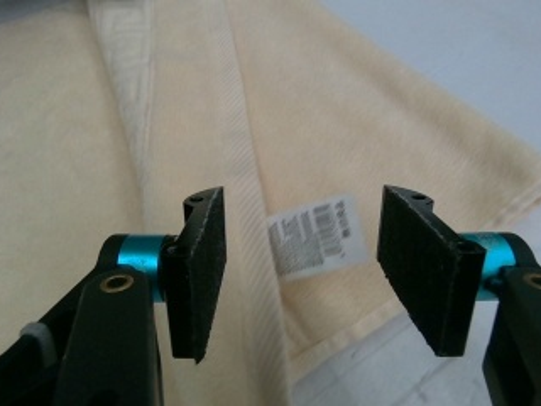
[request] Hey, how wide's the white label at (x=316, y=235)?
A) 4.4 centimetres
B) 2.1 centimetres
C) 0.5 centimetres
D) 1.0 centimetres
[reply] A) 4.4 centimetres
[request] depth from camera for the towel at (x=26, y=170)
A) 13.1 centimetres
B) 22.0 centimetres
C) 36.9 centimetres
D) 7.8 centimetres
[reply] B) 22.0 centimetres
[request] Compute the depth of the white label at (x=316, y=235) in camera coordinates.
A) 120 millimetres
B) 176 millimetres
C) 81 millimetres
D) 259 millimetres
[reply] B) 176 millimetres
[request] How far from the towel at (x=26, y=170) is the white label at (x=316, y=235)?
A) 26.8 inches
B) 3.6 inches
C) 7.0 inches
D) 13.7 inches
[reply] C) 7.0 inches
